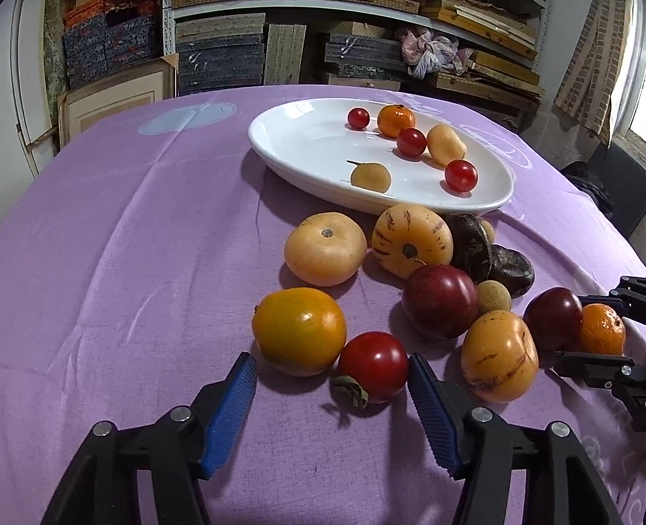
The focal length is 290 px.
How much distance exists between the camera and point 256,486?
8.9cm

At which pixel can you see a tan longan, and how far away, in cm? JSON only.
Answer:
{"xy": [371, 176], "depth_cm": 20.1}

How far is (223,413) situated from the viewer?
0.249 feet

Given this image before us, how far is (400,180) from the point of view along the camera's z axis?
24.6cm

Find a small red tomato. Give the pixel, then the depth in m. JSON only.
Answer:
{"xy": [373, 366], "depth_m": 0.106}

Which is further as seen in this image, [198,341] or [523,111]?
[523,111]

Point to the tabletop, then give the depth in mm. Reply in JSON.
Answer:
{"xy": [96, 254], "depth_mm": 170}

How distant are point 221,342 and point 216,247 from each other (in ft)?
0.232

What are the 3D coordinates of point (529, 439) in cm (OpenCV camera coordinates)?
(6.1, 5.1, 5.7)

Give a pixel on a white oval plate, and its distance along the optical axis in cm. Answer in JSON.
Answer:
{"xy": [303, 151], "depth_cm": 27.2}

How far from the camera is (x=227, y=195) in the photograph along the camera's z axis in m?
0.224

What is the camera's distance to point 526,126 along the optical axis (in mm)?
1327

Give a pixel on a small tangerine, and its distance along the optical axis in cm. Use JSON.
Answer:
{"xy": [395, 120], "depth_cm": 30.0}

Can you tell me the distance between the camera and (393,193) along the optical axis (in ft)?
0.744

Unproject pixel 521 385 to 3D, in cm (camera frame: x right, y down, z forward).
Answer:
(8.5, 5.1, 9.4)

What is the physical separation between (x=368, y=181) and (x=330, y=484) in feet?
0.616

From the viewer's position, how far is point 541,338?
12.9cm

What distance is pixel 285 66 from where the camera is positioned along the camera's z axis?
43.25 inches

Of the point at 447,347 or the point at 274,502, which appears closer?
the point at 274,502

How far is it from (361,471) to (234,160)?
0.280 meters

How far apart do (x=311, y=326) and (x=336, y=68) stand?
1356 millimetres

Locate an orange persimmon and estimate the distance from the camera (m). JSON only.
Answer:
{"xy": [299, 331], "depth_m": 0.109}

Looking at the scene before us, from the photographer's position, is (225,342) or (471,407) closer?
(471,407)
